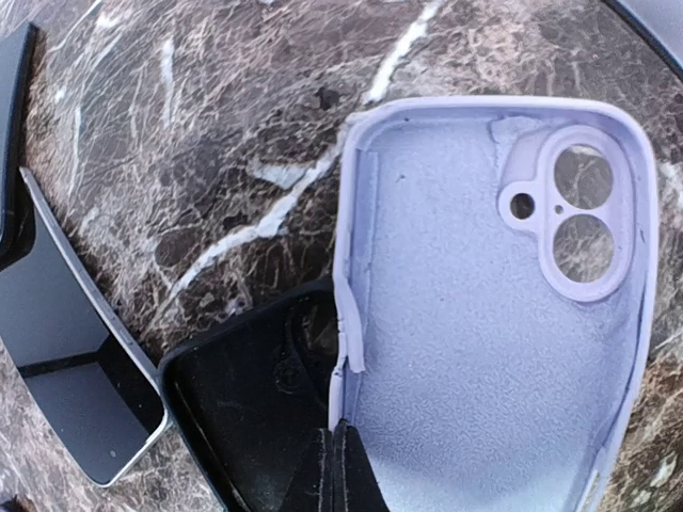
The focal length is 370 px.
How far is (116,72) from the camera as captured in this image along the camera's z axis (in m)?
0.127

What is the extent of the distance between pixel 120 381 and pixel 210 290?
5.2cm

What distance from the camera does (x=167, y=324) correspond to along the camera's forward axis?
120mm

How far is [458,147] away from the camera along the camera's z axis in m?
0.099

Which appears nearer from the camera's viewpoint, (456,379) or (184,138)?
(456,379)

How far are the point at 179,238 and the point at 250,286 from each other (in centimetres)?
3.1

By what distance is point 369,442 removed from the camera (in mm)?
96

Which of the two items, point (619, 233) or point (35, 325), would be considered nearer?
point (619, 233)

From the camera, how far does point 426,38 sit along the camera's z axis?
4.28 inches

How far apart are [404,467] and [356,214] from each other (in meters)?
0.075

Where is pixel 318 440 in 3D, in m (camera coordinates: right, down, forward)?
(-0.003, 0.045, 0.083)

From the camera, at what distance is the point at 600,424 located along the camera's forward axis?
8.4cm

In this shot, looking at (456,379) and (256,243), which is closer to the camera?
(456,379)

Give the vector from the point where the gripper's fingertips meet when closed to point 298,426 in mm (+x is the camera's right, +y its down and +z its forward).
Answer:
(-11, 1, 13)

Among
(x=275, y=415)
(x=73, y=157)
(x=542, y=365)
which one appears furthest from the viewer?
(x=73, y=157)

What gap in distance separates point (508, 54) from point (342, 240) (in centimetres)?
8.9

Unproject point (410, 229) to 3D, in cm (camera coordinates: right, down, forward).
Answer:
(2.1, -0.7, 9.8)

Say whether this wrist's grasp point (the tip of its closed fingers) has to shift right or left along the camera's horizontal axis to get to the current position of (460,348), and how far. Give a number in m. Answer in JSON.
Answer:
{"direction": "right", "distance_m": 0.034}

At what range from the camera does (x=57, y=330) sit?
122 millimetres

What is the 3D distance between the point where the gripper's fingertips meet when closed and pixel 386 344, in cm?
3.2

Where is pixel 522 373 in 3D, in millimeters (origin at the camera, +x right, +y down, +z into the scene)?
(53, 32, 88)

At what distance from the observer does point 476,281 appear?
0.092m

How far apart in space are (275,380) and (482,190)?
0.084 m

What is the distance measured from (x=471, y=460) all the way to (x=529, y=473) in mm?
22

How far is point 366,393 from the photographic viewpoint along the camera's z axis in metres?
0.095

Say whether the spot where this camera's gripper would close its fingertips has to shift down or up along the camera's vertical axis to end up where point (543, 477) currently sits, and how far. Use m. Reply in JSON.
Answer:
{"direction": "down", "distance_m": 0.018}

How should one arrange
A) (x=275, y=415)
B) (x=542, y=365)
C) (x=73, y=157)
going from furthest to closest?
(x=73, y=157)
(x=275, y=415)
(x=542, y=365)
